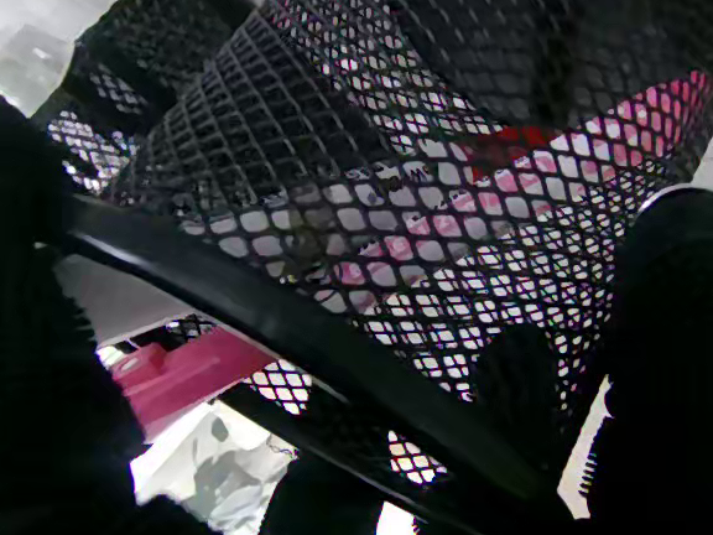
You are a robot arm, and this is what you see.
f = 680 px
* **measured depth of pixel x=182, y=21:** 20.4 centimeters.
* **nearest to cam (pixel x=711, y=20|pixel x=42, y=22):** Pixel x=711, y=20.
* **pixel x=63, y=20 depth (from camera):** 30.4 centimeters.
